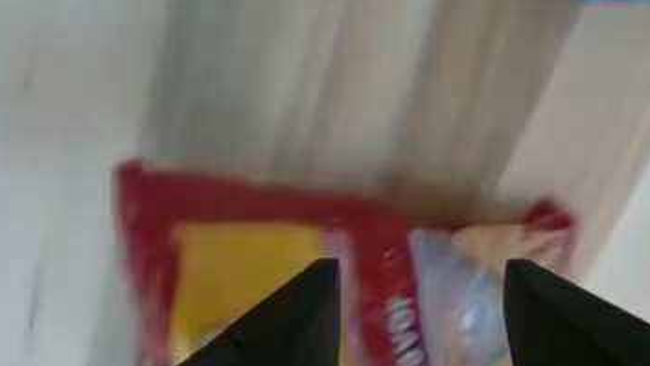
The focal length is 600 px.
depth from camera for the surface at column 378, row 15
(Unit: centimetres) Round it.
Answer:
13 centimeters
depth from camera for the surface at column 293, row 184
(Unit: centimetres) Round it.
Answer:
14 centimeters
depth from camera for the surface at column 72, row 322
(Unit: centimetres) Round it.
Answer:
15 centimeters
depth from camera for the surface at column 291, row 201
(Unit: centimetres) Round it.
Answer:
13 centimeters
